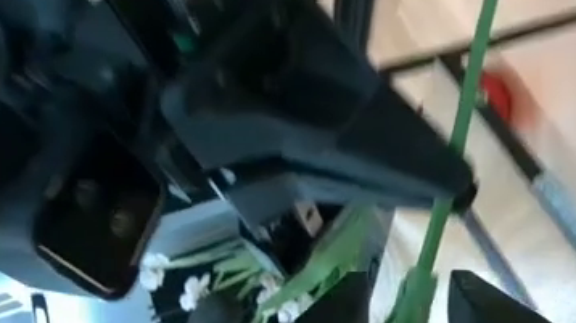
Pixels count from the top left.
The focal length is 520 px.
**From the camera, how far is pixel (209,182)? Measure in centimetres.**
17.7 cm

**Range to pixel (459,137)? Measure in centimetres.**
14.0 cm

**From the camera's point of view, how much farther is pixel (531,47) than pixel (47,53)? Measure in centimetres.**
26.1 cm

